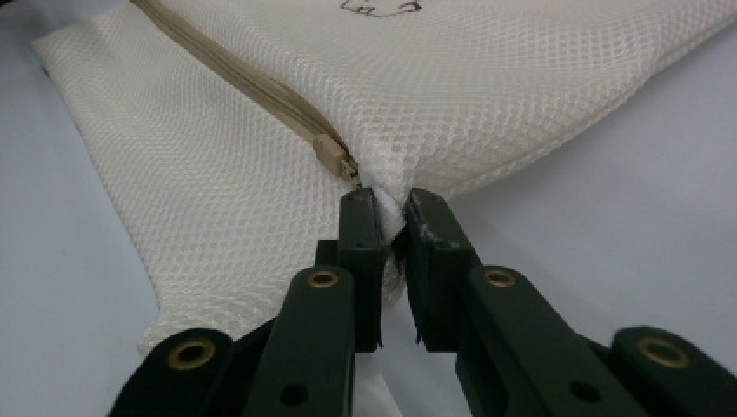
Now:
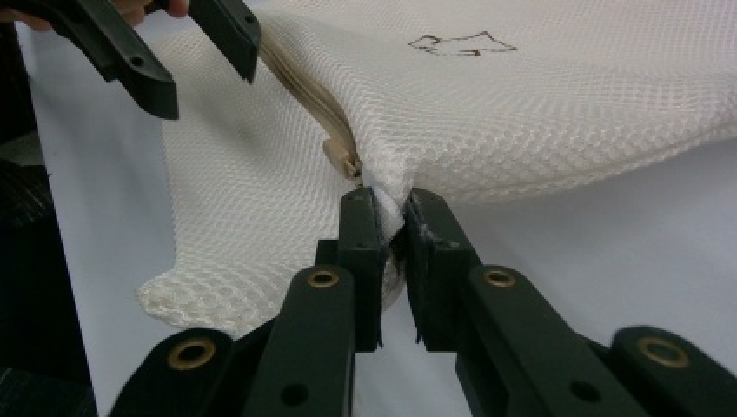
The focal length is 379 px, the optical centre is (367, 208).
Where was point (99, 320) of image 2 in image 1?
out of view
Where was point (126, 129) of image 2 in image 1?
[18, 102]
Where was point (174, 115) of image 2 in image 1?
moved
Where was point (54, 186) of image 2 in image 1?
out of view
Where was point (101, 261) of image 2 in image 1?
out of view
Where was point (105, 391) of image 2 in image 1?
out of view
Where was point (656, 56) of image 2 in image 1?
out of view
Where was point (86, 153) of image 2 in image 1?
out of view
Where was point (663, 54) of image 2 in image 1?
out of view
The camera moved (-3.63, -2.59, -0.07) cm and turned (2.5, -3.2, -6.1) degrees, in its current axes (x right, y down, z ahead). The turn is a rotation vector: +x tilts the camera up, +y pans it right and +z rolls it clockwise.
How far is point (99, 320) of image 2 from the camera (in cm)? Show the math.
Match in image 1: out of view, so can't triangulate
Depth by eye ~ 17.0 cm
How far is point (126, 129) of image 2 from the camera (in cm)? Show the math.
Match in image 1: (18, 102)
Lens distortion: small
With the camera's turn undone = (18, 102) rotated by (-2.5, 3.2, 6.1) degrees = (71, 91)
Shift in x = 71 - 126 = -55 px
Pixels from centre = 71 - 367 = -296 px
Depth = (focal length * move right - pixels from centre * move ahead) / shift = (379 * (-3.63) - (-296) * (-0.07)) / (-55) = (-1375.77 - 20.72) / (-55) = -1396.49 / (-55) = 25.4 cm
